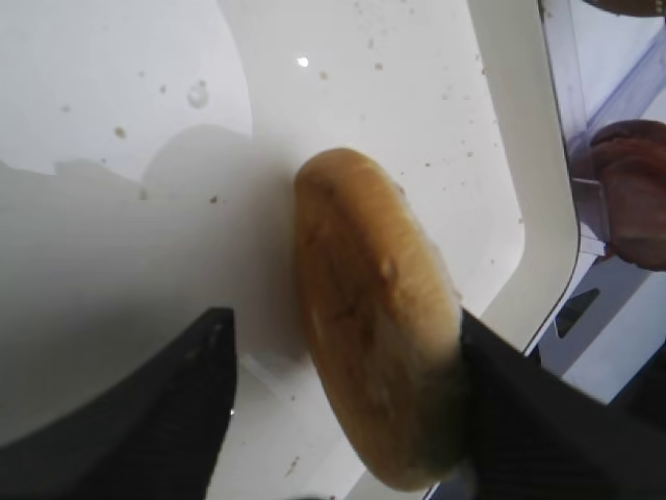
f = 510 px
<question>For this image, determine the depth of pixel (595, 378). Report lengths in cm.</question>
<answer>Around 47.5cm.</answer>
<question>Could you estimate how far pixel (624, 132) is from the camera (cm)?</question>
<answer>Depth: 25.6cm.</answer>
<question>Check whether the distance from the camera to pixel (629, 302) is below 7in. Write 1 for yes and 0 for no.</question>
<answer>0</answer>
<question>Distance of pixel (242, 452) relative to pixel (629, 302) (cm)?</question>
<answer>~35.1cm</answer>
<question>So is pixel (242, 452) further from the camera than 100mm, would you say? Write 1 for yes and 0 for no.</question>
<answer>1</answer>
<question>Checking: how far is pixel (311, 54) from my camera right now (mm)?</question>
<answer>Close to 157mm.</answer>
